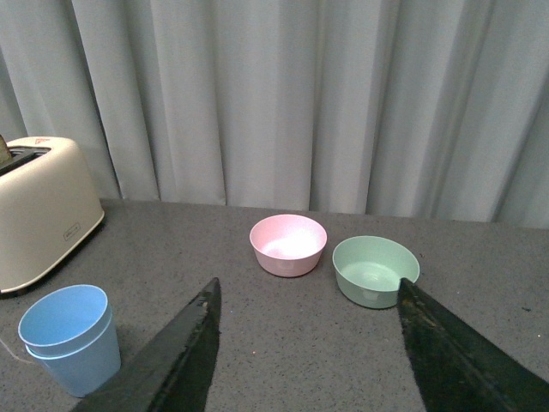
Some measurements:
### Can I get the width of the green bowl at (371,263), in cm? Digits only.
11.5

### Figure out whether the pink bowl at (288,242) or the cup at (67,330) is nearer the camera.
cup

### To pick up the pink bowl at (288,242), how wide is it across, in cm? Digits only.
11.3

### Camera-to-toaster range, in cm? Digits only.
50.6

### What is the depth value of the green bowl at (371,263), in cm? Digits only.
53.1

